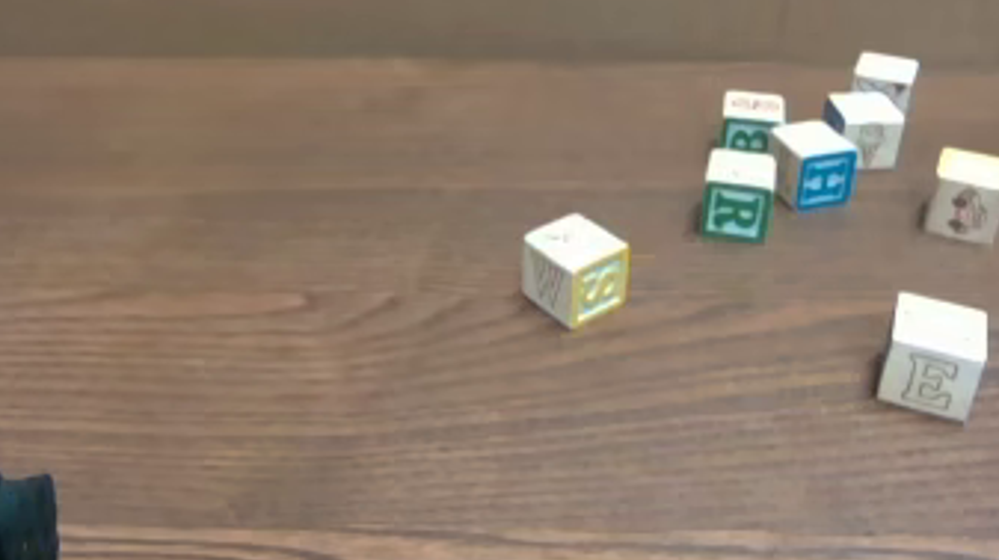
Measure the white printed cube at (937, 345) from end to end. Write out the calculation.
Physical span ≈ 3.9 cm
Edge pixels: (922, 409), (949, 302)
Span in pixels = sqrt((949 - 922)^2 + (409 - 302)^2) = 110 px
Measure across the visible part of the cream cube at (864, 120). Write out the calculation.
Physical span ≈ 3.8 cm
Edge pixels: (864, 93), (864, 167)
Span in pixels = 167 - 93 = 74 px
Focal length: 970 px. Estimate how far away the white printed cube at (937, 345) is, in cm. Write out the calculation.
Depth = focal length * physical span / span in pixels = 970 * 3.9 / 110 = 34.4 cm
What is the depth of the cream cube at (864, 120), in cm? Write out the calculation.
Depth = focal length * physical span / span in pixels = 970 * 3.8 / 74 = 49.8 cm
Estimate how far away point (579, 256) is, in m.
0.378
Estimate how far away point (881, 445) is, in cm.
33.1
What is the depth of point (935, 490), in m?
0.314
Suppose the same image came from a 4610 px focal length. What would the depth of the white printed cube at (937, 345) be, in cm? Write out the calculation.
Depth = focal length * physical span / span in pixels = 4610 * 3.9 / 110 = 163.4 cm
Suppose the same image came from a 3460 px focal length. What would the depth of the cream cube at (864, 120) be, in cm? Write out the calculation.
Depth = focal length * physical span / span in pixels = 3460 * 3.8 / 74 = 177.7 cm
